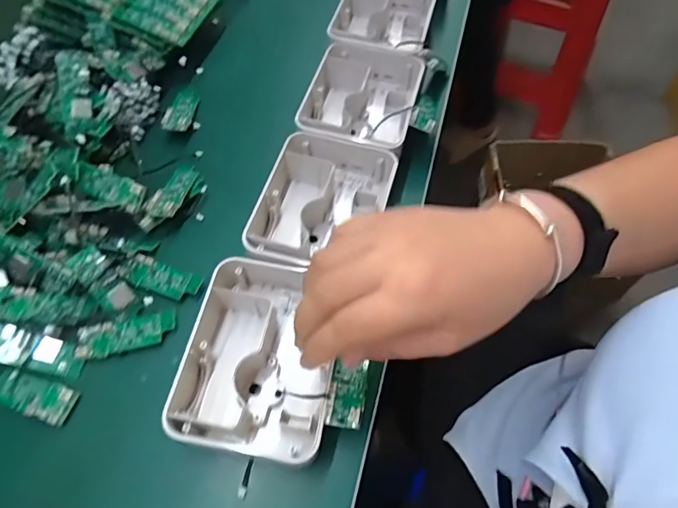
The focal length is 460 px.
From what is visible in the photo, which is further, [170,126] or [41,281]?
[170,126]

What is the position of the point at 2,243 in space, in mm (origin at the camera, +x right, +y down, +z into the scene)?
(-261, -8, 356)

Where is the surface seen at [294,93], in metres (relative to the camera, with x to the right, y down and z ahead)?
(-0.057, -0.208, 0.592)

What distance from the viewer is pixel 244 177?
463 mm

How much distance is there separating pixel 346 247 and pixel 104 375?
216mm

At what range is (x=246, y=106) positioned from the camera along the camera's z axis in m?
0.538

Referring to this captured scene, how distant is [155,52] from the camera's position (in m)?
0.467

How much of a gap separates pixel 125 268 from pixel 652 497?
368mm

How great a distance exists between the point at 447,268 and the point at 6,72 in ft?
1.480

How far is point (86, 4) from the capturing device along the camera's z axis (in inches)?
17.78

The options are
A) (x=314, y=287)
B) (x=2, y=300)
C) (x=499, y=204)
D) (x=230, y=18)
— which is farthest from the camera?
(x=230, y=18)

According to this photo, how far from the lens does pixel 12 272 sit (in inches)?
13.89

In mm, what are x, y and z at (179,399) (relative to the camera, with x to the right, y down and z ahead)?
(-106, 97, 304)

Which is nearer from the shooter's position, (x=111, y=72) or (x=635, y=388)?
(x=635, y=388)

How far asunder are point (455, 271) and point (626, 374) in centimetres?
12.4

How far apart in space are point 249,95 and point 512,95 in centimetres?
104.9

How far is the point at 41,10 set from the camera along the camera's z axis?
1.544 feet

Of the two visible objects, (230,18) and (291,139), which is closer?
(291,139)

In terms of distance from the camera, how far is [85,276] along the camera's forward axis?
345 millimetres

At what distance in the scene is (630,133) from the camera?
1644 millimetres

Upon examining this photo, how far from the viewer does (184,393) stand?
1.007 ft

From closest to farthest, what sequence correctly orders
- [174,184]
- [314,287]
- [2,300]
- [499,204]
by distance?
[314,287] → [499,204] → [2,300] → [174,184]

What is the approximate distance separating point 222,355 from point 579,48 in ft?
4.266
